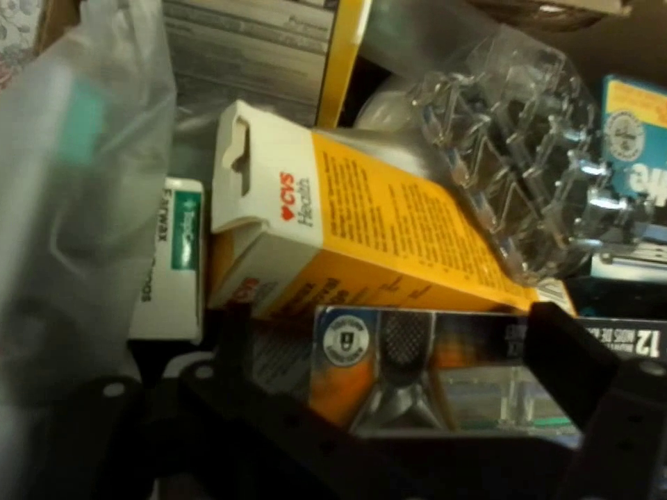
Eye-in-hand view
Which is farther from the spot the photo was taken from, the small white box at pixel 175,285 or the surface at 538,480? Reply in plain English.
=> In terms of distance to the camera, between the small white box at pixel 175,285 and the surface at 538,480 the larger belongs to the small white box at pixel 175,285.
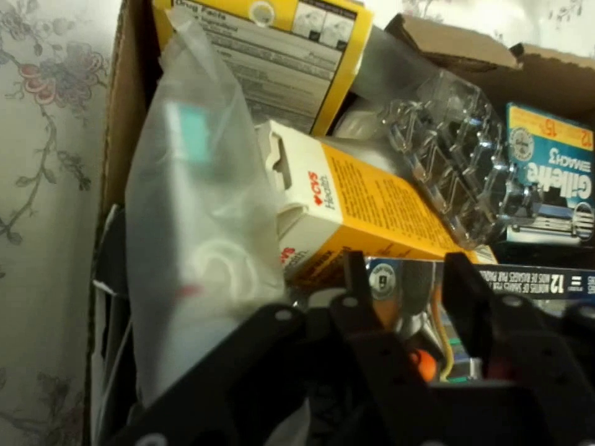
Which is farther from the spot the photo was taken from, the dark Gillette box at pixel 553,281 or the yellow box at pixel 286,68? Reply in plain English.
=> In terms of distance to the camera, between the dark Gillette box at pixel 553,281 and the yellow box at pixel 286,68 the larger belongs to the dark Gillette box.
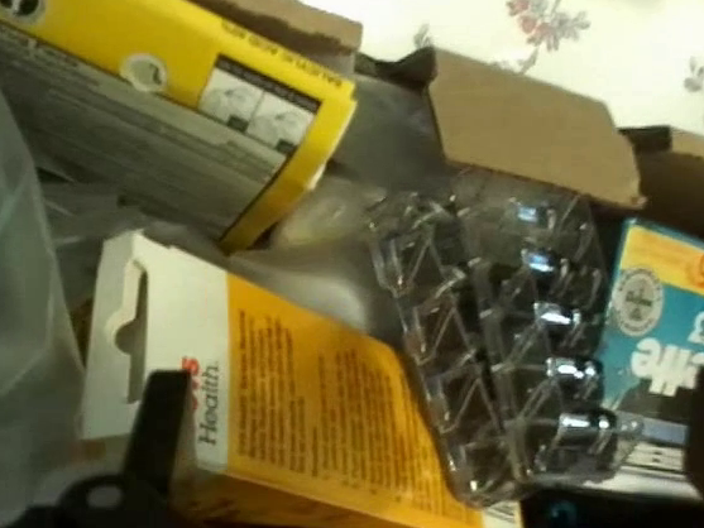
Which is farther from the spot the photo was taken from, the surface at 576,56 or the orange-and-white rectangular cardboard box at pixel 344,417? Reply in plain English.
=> In terms of distance to the camera, between the surface at 576,56 and the orange-and-white rectangular cardboard box at pixel 344,417 the larger belongs to the surface at 576,56.
